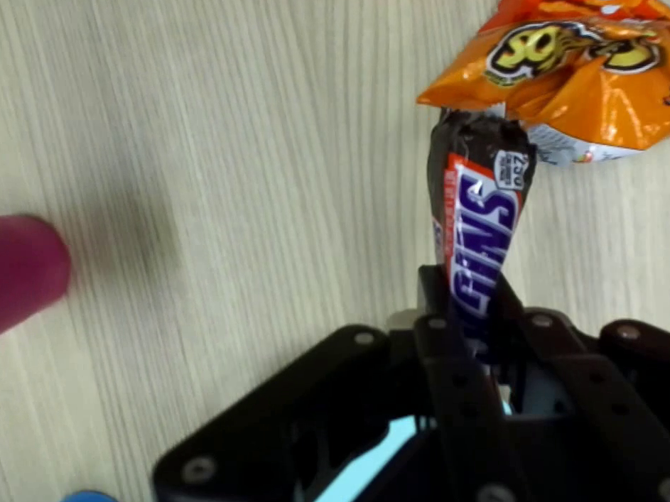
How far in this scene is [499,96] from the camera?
0.198m

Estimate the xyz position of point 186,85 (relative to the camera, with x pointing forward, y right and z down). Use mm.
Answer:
(278, -77, -87)

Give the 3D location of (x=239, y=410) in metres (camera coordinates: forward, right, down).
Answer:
(0.099, -0.018, 0.030)

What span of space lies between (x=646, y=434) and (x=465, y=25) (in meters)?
0.218

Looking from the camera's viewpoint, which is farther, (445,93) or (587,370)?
(445,93)

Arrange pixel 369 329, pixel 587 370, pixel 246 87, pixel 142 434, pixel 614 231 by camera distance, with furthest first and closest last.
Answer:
pixel 142 434 → pixel 246 87 → pixel 614 231 → pixel 369 329 → pixel 587 370

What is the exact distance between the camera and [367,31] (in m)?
0.257

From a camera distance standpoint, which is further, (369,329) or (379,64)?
(379,64)

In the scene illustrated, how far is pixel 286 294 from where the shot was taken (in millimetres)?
290

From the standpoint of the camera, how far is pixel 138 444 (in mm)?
325

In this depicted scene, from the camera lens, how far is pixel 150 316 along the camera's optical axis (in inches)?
12.12

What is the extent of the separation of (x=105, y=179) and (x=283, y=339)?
0.132 m

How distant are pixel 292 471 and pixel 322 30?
227 mm

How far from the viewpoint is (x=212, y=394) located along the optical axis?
0.310 m

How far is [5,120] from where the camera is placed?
0.302 metres

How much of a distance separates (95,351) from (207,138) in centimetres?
14.6

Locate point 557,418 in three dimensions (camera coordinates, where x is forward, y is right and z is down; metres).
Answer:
(0.096, 0.042, 0.032)

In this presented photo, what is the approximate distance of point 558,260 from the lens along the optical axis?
0.259 metres

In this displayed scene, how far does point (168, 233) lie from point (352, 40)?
144mm

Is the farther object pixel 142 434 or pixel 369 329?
pixel 142 434

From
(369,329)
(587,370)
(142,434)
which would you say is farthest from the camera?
(142,434)

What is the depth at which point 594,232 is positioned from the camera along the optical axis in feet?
0.832

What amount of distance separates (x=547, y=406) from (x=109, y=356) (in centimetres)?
27.9
